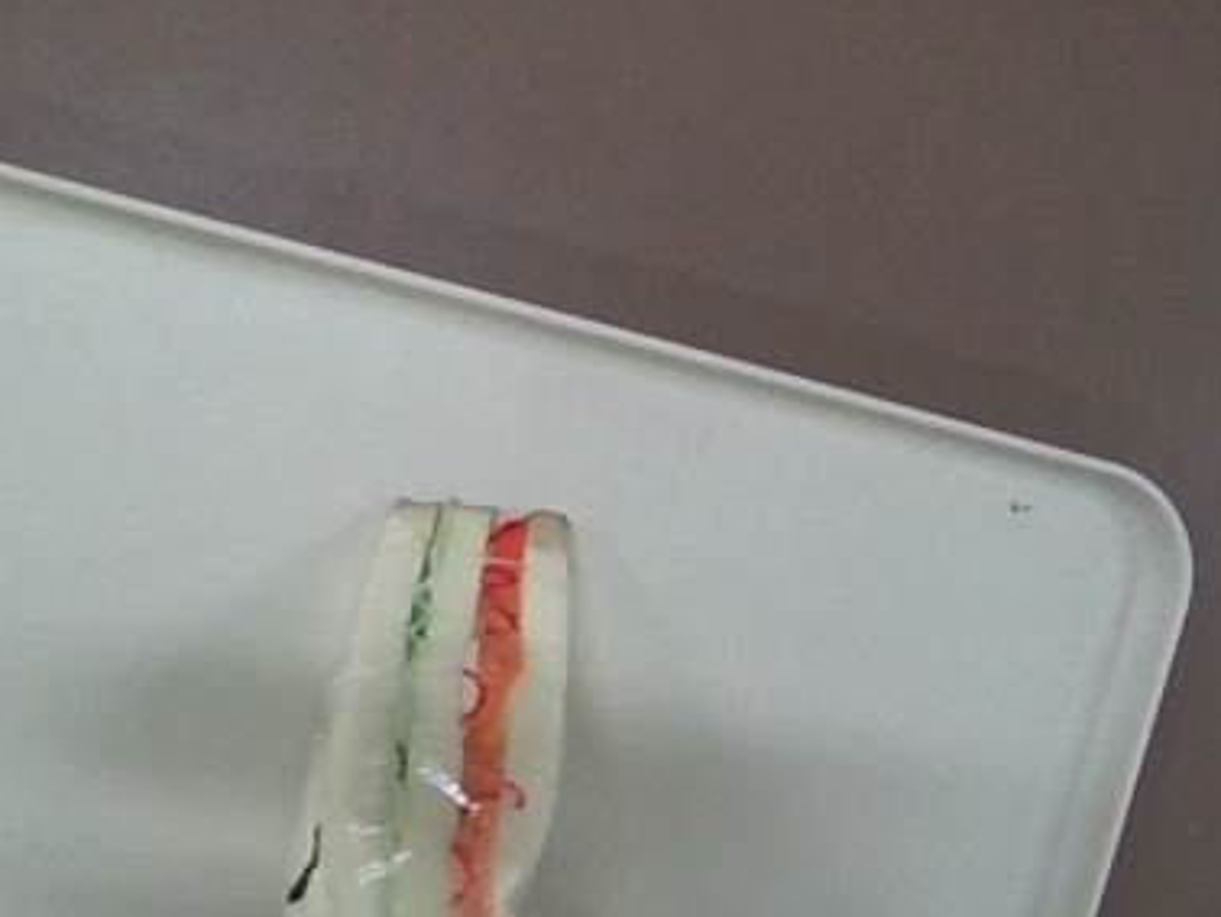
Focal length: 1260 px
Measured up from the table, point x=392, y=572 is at 16 mm.
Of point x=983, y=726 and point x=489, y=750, point x=983, y=726 is lower.
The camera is 333 mm above the table.
